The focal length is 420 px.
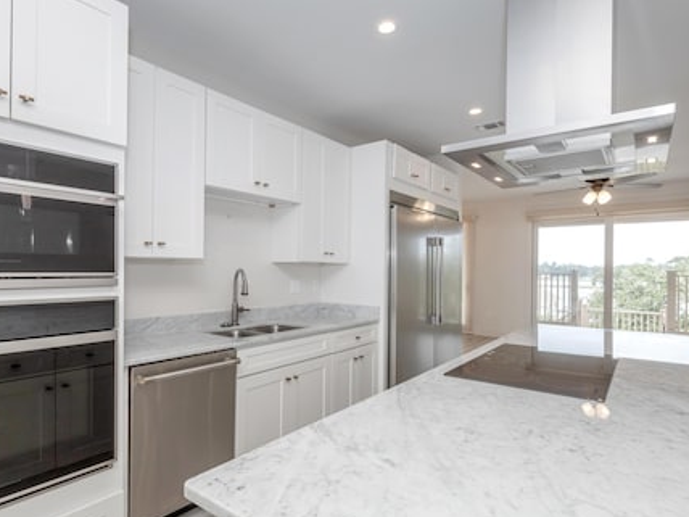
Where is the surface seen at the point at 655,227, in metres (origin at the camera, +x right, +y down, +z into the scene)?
(4.37, -0.39, 6.76)

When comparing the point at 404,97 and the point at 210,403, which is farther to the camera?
the point at 404,97

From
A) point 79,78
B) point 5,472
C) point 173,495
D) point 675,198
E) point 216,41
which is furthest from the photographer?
point 675,198

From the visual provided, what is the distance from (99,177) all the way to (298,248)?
1.72 meters

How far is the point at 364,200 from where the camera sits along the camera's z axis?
359cm

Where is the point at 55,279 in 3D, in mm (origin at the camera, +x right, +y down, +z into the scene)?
(-1069, 77, 1433)

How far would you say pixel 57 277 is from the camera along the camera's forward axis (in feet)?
4.72

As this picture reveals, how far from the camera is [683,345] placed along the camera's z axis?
8.31 feet

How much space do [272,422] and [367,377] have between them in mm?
1076

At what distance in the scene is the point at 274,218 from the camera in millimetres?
3317

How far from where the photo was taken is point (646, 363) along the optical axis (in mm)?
2016

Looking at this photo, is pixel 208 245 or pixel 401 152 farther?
pixel 401 152

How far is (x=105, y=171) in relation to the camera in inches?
64.0

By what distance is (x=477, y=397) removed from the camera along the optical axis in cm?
137

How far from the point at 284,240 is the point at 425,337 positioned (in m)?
1.59

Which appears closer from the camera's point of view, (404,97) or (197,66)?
(197,66)

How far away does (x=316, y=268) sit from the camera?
3.86 m

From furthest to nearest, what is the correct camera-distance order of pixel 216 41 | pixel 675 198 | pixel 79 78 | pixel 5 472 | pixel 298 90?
1. pixel 675 198
2. pixel 298 90
3. pixel 216 41
4. pixel 79 78
5. pixel 5 472

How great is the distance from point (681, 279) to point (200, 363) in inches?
282

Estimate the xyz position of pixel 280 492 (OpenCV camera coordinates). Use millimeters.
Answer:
(-116, 414, 713)

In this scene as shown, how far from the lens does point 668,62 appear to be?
296 centimetres

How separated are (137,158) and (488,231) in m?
6.82

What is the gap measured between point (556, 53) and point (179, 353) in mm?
2033
